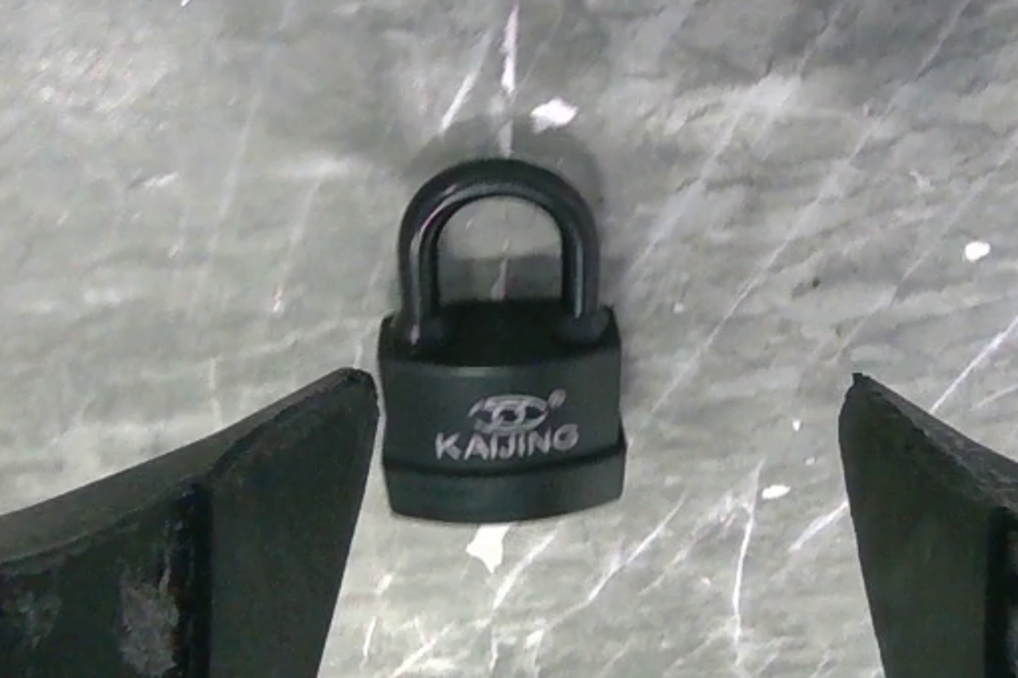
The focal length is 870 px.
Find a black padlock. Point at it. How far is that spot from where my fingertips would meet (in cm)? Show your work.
Where the fingertips would meet: pixel (605, 388), depth ≈ 14.9 cm
Black padlock: pixel (498, 369), depth ≈ 18.2 cm
Ahead = object depth − fingertip depth = 18.2 − 14.9 = 3.3 cm
Right of the fingertips ≈ -2.4 cm
Down from the fingertips ≈ 0.0 cm
Total distance = √(ahead² + right² + down²) = √(3.3² + (-2.4)² + 0.0²) = 4.1 cm
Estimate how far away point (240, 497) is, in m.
0.099
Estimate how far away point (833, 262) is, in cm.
21.1
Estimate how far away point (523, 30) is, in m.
0.164
